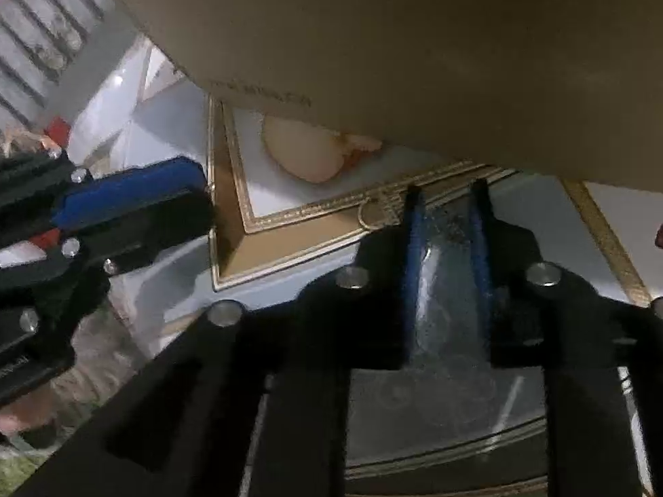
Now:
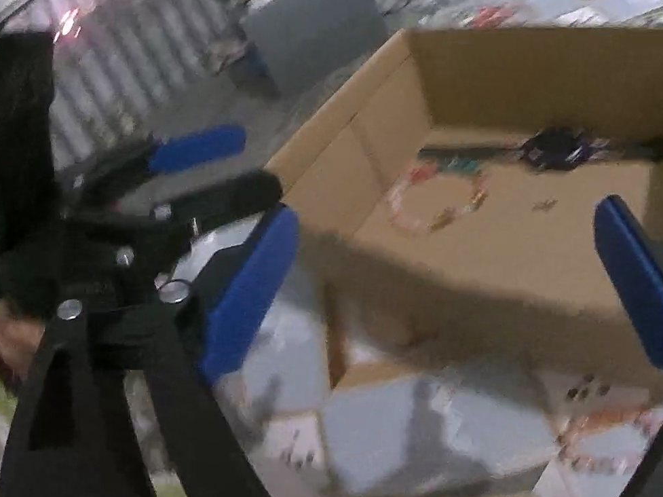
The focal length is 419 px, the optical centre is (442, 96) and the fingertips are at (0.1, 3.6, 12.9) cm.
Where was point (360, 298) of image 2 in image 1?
[262, 107]
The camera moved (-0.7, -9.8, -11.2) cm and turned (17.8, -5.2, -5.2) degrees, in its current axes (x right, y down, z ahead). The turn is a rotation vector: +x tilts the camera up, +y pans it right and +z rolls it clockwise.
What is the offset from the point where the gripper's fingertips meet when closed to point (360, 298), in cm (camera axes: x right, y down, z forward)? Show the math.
Same point in image 1: (262, 107)
Lens distortion: too large to triangulate
Depth by eye ≈ 26.9 cm
Right of the camera ≈ -5.8 cm
Down from the camera ≈ 14.4 cm
From the fingertips = (right, down, depth) − fingertips = (-5.8, 14.4, 26.9) − (0.1, 3.6, 12.9) = (-5.9, 10.8, 14.0) cm
Would the fingertips close on that exact spot? no
